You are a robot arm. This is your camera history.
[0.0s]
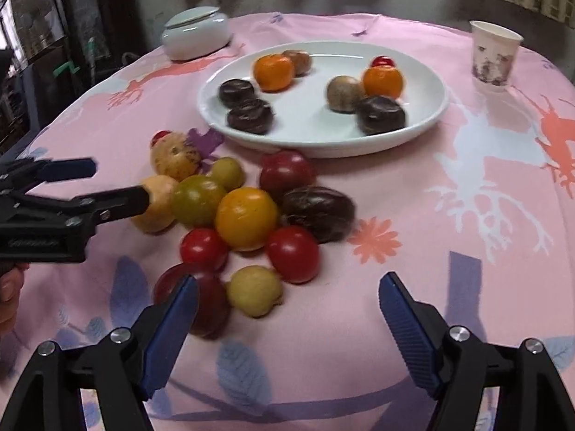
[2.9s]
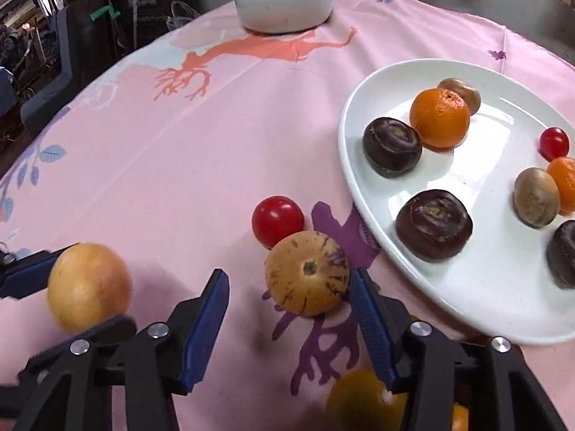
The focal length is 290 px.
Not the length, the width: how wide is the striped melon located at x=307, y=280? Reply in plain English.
For the striped melon located at x=307, y=280, the width is 0.039 meters.
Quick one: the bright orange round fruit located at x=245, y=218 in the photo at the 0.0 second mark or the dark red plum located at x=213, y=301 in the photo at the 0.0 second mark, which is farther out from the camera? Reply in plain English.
Of the dark red plum located at x=213, y=301 in the photo at the 0.0 second mark and the bright orange round fruit located at x=245, y=218 in the photo at the 0.0 second mark, the one sitting further away is the bright orange round fruit.
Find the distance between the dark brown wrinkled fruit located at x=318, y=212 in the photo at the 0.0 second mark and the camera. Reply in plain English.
Measured from the camera, the dark brown wrinkled fruit located at x=318, y=212 in the photo at the 0.0 second mark is 0.153 meters away.
